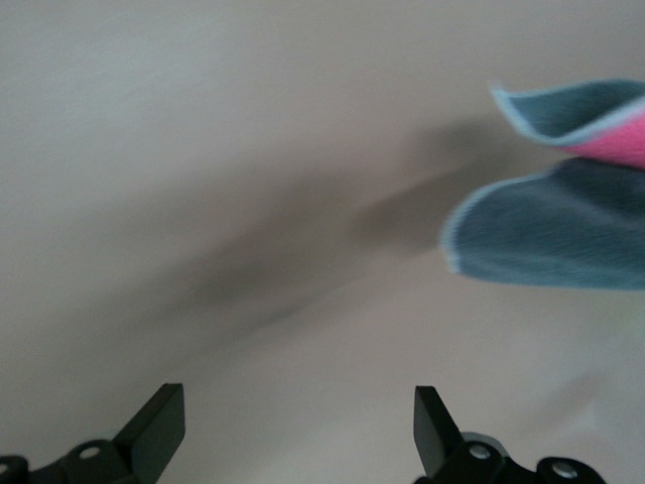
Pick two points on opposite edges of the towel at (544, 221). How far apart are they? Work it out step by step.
Physical span ≈ 8.2 cm
Edges: (542, 285), (547, 171)
Apparent span = sqrt((547 - 542)^2 + (285 - 171)^2) = 114 px
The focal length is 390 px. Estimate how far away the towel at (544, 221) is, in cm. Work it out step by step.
Depth = focal length * physical span / apparent span = 390 * 8.2 / 114 = 28.1 cm
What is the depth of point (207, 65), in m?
0.267
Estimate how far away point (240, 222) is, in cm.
30.3
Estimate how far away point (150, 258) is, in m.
0.288
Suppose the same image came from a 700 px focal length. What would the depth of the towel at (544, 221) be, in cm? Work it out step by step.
Depth = focal length * physical span / apparent span = 700 * 8.2 / 114 = 50.4 cm
